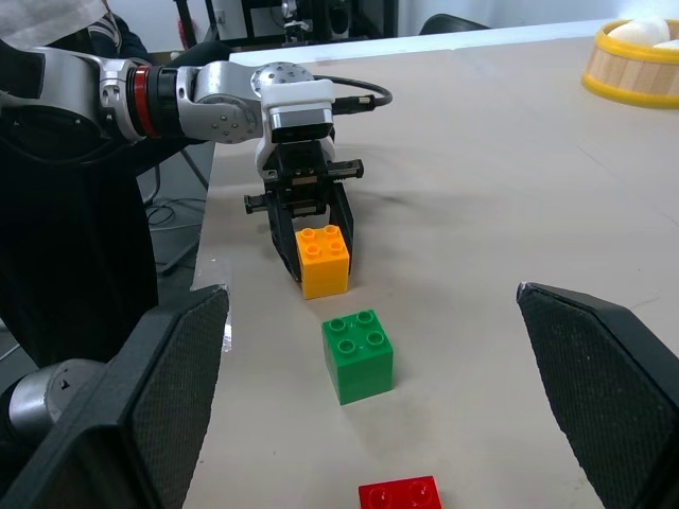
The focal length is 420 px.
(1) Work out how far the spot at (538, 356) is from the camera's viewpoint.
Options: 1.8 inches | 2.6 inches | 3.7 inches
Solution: 3.7 inches
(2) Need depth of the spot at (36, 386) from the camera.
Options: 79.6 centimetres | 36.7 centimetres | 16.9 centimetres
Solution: 36.7 centimetres
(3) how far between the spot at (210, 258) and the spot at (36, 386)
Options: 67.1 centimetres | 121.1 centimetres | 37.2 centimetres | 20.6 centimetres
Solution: 20.6 centimetres
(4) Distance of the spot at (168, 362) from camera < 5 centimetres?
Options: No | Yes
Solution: No
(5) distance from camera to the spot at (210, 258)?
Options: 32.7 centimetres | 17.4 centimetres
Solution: 32.7 centimetres
